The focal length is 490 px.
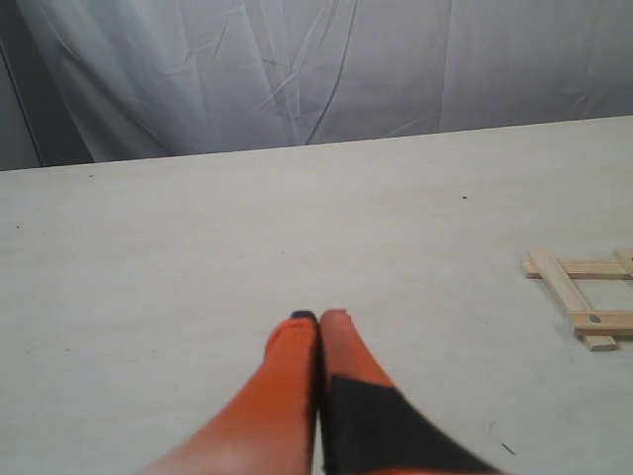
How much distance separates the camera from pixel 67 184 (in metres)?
0.609

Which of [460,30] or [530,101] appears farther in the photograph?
[530,101]

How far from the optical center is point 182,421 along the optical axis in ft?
1.017

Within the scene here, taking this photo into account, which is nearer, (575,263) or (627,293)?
(627,293)

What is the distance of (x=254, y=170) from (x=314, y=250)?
200mm

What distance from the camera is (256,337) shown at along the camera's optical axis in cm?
37.0

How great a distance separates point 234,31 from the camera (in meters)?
0.735

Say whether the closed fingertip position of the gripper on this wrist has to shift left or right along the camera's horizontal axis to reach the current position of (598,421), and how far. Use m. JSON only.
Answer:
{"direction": "right", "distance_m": 0.172}

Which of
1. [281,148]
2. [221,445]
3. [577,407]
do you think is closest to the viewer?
[221,445]

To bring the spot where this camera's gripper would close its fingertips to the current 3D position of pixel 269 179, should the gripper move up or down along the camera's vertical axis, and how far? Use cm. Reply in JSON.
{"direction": "up", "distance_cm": 7.7}

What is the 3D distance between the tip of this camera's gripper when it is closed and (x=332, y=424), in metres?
0.041

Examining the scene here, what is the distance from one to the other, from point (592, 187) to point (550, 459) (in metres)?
0.377

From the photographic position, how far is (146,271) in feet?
1.469

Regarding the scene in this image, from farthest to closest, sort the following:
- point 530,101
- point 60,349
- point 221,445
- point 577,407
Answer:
point 530,101
point 60,349
point 577,407
point 221,445

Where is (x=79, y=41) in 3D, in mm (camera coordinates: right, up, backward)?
(-365, 271, -764)

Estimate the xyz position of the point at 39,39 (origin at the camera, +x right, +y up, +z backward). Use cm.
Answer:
(-43.3, 27.7, -77.3)

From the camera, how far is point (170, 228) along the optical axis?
51.1cm

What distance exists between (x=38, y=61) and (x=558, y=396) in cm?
86.4

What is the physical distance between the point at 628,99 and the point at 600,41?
0.134 meters

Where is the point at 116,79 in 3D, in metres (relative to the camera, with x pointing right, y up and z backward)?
(-0.325, 0.222, -0.803)

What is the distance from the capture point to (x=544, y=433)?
11.58 inches

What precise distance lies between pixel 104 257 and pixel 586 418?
0.413m

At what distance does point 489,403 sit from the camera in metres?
0.314

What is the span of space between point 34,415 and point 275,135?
1.928 ft

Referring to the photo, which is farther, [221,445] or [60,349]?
[60,349]

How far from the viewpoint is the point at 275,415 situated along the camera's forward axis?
73 millimetres

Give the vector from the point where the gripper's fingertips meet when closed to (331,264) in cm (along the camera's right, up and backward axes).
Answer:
(1.4, -1.3, -32.7)
